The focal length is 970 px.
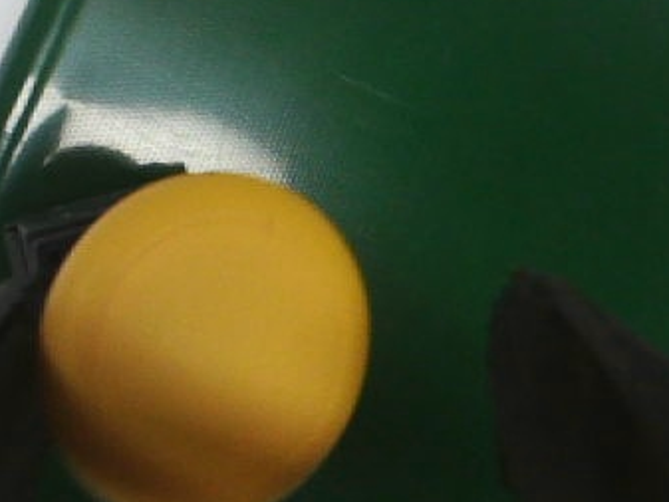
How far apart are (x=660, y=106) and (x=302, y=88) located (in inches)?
3.20

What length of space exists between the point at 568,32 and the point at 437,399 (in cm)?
8.1

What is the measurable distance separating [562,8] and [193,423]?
5.28 inches

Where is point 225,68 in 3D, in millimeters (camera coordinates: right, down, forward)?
(-21, -35, 184)

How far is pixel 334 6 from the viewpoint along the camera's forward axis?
189mm

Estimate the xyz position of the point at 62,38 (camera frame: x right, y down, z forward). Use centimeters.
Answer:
(-5.0, -3.9, 17.3)

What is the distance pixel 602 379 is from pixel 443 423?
108 mm

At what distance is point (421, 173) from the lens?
19.9cm

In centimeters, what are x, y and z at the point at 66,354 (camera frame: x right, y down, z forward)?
(-2.9, 1.1, 10.8)

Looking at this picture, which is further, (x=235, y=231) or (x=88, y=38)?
(x=88, y=38)

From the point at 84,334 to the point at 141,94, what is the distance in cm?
8.1

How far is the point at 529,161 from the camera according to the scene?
20.6cm

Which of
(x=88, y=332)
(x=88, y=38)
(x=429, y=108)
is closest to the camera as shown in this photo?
(x=88, y=332)

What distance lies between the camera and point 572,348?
0.351 feet

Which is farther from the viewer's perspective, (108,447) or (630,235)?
(630,235)

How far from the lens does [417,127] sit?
0.198 meters

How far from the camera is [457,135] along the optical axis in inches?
7.90

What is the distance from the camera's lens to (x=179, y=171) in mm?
183

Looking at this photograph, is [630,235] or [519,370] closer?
[519,370]

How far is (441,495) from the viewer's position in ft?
0.678

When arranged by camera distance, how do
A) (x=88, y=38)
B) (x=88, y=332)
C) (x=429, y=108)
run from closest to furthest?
(x=88, y=332) → (x=88, y=38) → (x=429, y=108)

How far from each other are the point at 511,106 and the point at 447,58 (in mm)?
17

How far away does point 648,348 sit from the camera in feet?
0.337
